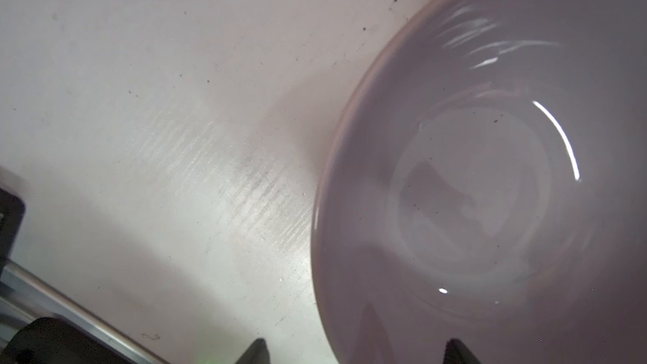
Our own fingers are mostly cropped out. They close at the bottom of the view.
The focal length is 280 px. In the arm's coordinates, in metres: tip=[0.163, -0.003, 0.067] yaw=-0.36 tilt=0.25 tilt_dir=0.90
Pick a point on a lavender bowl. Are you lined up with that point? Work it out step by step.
Lavender bowl: at (518, 210)
Spot straight below the gripper: (354, 359)
Error right in the picture ≈ 0.096 m
Error up in the picture ≈ 0.029 m
Picture right, in the arm's axes = (cos(yaw), sin(yaw)) = (cos(-0.36), sin(-0.36)) = (0.936, -0.352)
Picture up, in the arm's axes = (-sin(yaw), cos(yaw)) = (0.352, 0.936)
Move = error right · picture right + error up · picture up = 0.096 · (0.936, -0.352) + 0.029 · (0.352, 0.936) = (0.100, -0.007) m
Goal = tip + move = (0.163, -0.003) + (0.100, -0.007) = (0.263, -0.010) m
Distance to move = √(0.100² + (-0.007)²) = 0.100 m
Lined up (within 0.02 m)? 0.100 ≥ 0.02, so no
